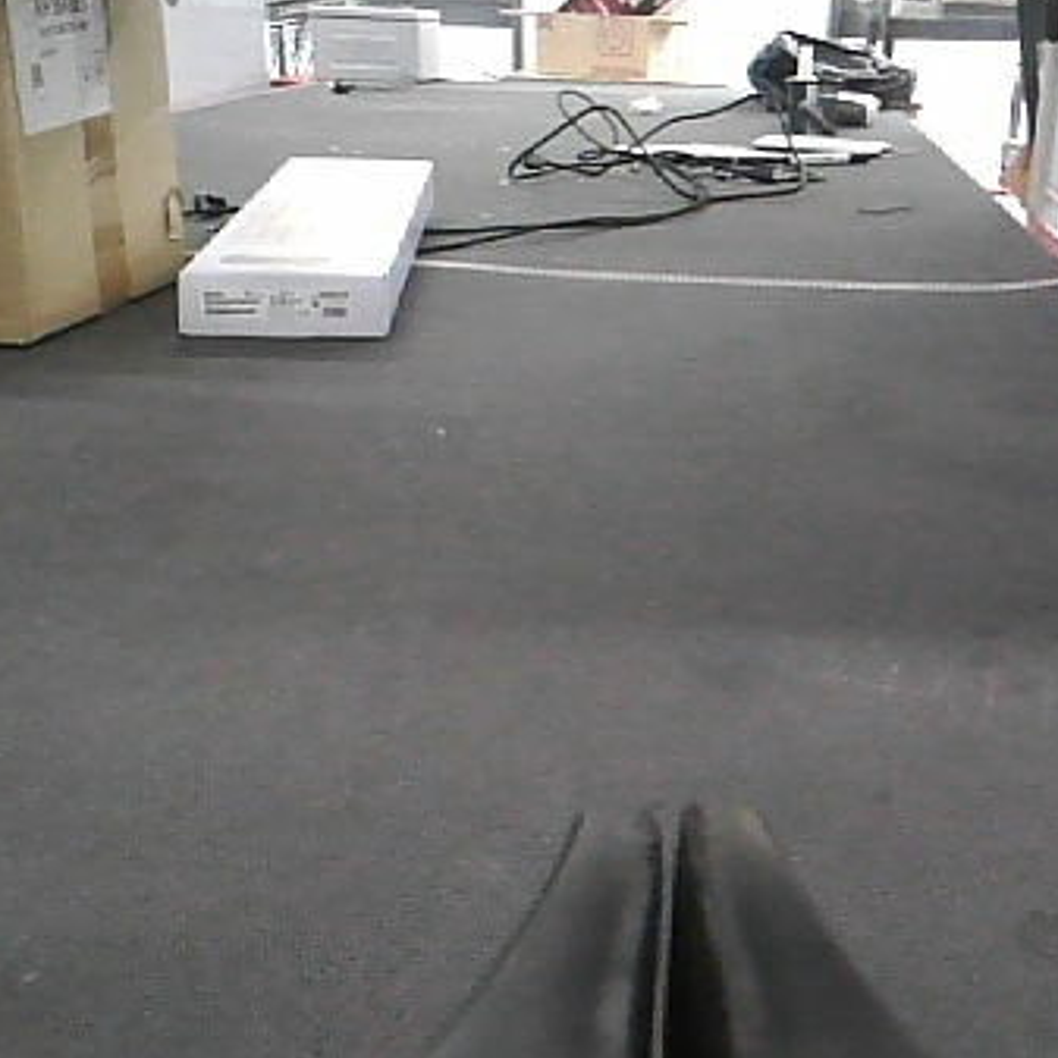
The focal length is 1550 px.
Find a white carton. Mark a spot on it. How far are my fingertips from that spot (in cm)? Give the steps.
Where the fingertips would meet: pixel (671, 919), depth ≈ 12.0 cm
White carton: pixel (312, 262), depth ≈ 107.5 cm
Ahead = object depth - fingertip depth = 107.5 - 12.0 = 95.5 cm
Right of the fingertips ≈ -24.8 cm
Down from the fingertips ≈ -21.8 cm
Straight-line distance = √(ahead² + right² + down²) = √(95.5² + (-24.8)² + (-21.8)²) = 101.0 cm
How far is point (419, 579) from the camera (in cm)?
65.8
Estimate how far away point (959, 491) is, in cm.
78.8
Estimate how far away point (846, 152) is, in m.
2.14
